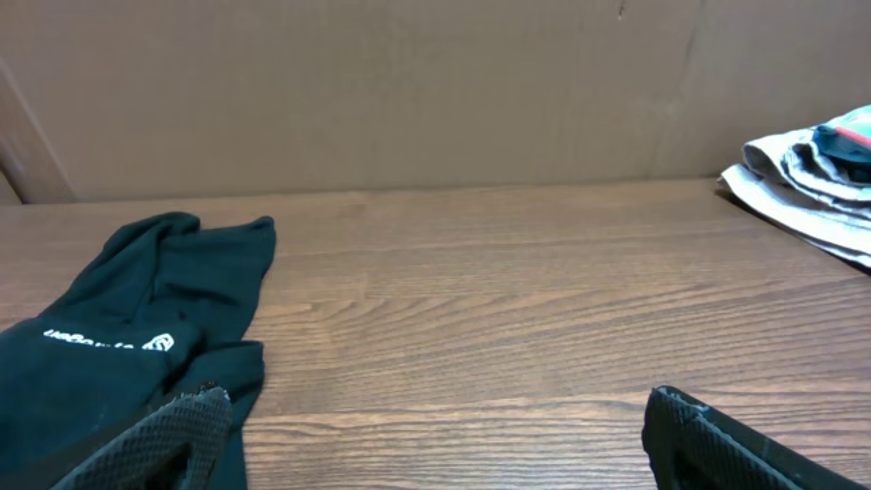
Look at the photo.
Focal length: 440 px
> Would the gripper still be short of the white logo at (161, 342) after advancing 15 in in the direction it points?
No
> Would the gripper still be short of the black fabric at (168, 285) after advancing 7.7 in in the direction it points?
Yes
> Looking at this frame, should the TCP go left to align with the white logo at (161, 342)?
Yes
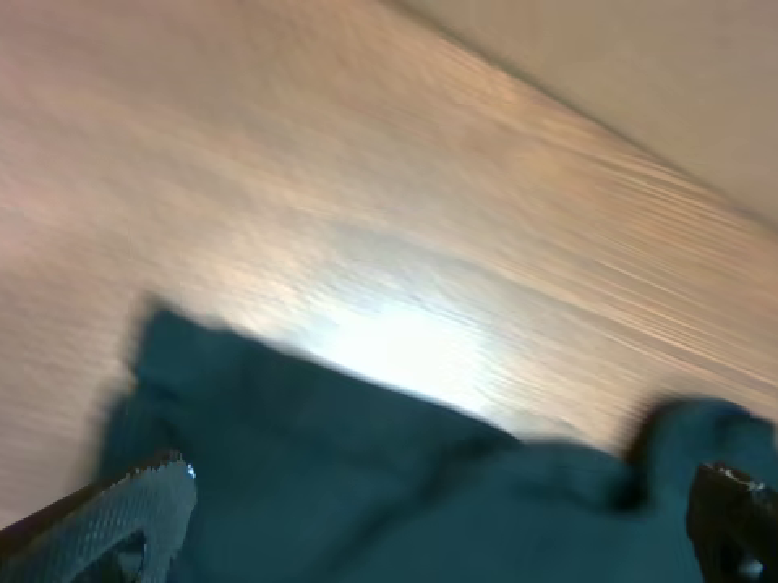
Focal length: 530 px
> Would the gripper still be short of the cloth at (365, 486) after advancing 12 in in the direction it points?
No
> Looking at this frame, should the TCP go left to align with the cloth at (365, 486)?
Yes
